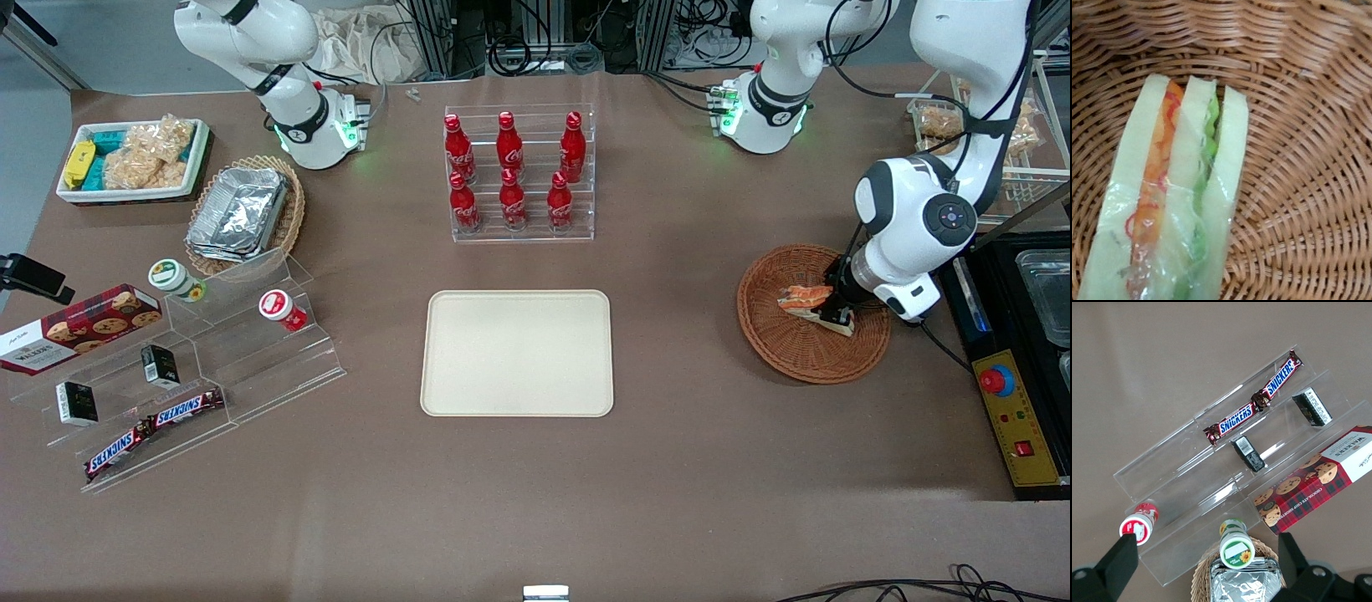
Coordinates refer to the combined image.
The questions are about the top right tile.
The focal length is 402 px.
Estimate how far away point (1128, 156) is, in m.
0.15
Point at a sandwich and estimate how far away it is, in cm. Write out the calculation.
Location: (1168, 224)
Opposite edges: (1096, 228), (1227, 253)
Size in the image = √((1227 - 1096)² + (253 - 228)²) = 133 px
True size ≈ 4.7 cm
Depth = focal length · true size / size in the image = 402 · 4.7 / 133 = 14.2 cm
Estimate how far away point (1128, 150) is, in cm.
15.6
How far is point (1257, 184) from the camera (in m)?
0.20
